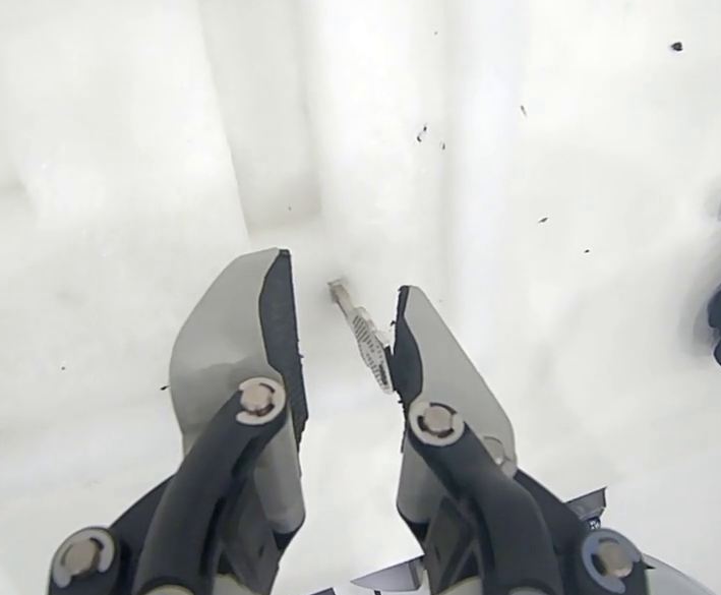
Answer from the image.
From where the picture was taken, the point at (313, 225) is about 0.164 metres away.
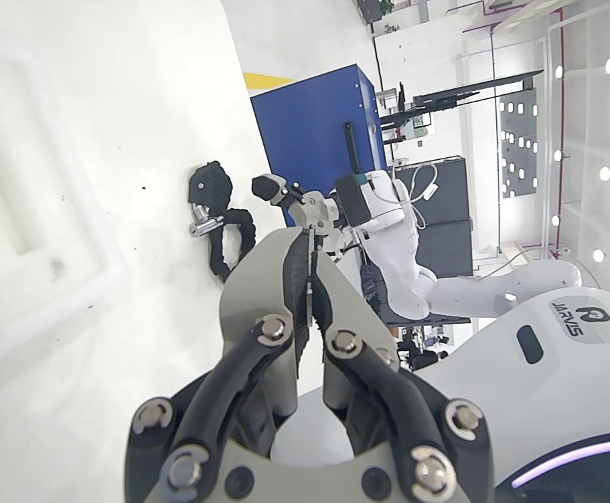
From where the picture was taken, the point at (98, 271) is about 0.265 metres away.
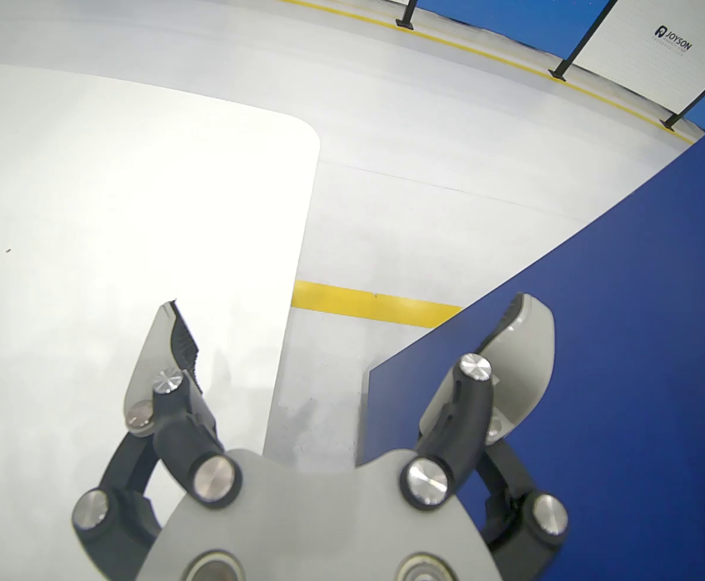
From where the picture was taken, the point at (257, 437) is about 0.185 metres away.
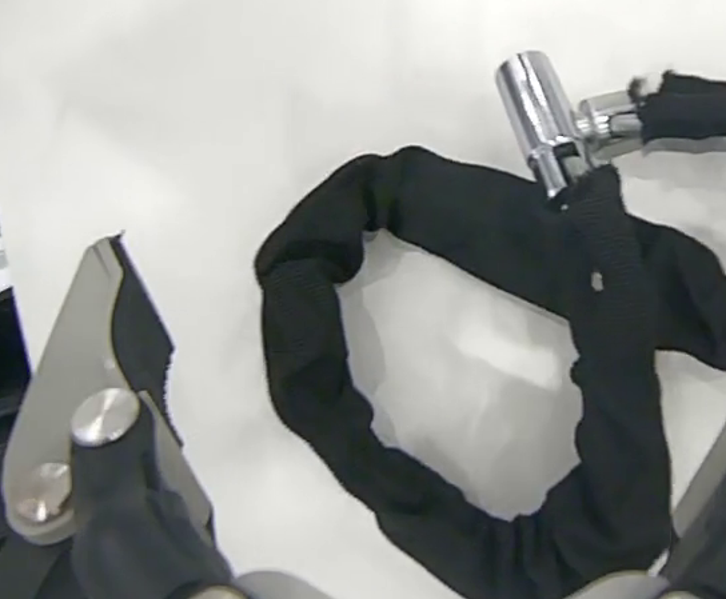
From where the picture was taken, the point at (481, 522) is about 0.194 metres away.
